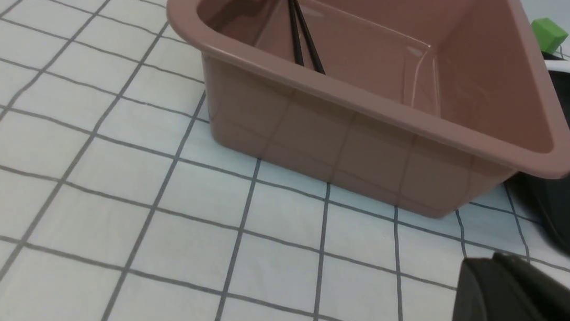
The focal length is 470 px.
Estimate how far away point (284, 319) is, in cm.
23.2
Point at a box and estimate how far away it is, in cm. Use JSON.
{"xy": [368, 137], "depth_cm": 24.9}
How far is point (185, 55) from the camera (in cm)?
34.8
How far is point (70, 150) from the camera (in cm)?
26.0
